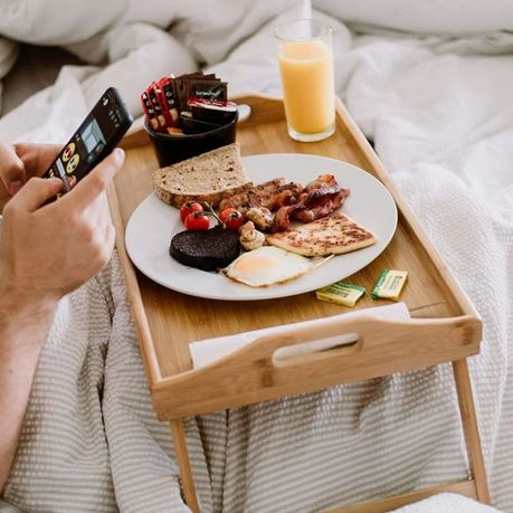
Work out how long the fried egg at (269, 266) is. No need to be exact. 10 centimetres
The white ceramic plate at (264, 169) and the glass of orange juice at (307, 78): which is the larger item? the white ceramic plate
What gripper opening do I need for the glass of orange juice at (307, 78)? No need to be exact. 6 centimetres
What depth would a depth sensor at the camera report for the white ceramic plate at (264, 169)? No need to be exact. 157 centimetres
Is it the fried egg at (269, 266) or the glass of orange juice at (307, 78) that's farther from the camera? the glass of orange juice
